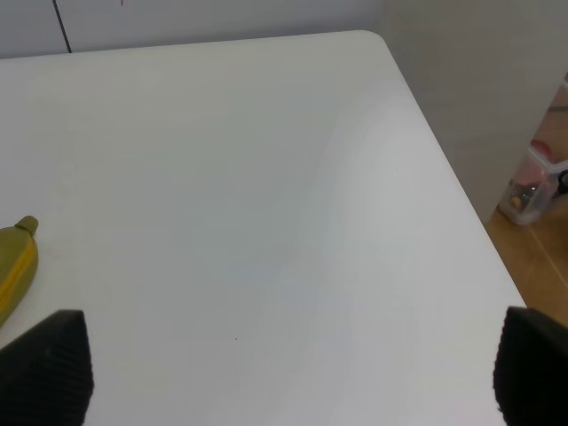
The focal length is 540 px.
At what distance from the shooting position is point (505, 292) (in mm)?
469

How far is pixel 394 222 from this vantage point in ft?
1.692

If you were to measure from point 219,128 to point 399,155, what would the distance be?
0.649 feet

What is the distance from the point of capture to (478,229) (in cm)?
51.3

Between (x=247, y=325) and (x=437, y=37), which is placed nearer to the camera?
(x=247, y=325)

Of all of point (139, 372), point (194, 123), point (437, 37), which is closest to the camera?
point (139, 372)

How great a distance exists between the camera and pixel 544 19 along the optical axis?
85.3cm

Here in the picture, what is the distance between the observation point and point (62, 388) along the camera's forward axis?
0.099 m

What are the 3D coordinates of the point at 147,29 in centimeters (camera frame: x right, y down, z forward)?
(-17.8, -23.7, 70.1)

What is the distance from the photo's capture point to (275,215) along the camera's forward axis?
0.517 metres

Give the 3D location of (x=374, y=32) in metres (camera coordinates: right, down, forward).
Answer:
(0.128, -0.261, 0.783)

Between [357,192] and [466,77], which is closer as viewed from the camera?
[357,192]

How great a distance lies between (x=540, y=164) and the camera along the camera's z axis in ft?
4.098

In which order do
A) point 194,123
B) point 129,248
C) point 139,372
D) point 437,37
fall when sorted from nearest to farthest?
point 139,372 → point 129,248 → point 194,123 → point 437,37

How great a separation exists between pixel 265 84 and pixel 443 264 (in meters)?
0.308

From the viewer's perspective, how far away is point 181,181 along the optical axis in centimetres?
54.1

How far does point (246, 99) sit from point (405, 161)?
198mm

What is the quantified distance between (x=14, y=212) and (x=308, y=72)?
0.367 m

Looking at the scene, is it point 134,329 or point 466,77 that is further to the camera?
point 466,77

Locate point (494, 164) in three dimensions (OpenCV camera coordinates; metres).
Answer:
(0.429, -0.101, 1.119)

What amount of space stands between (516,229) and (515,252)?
0.077 metres

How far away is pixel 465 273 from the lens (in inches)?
18.88

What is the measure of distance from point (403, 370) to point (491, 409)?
67 millimetres
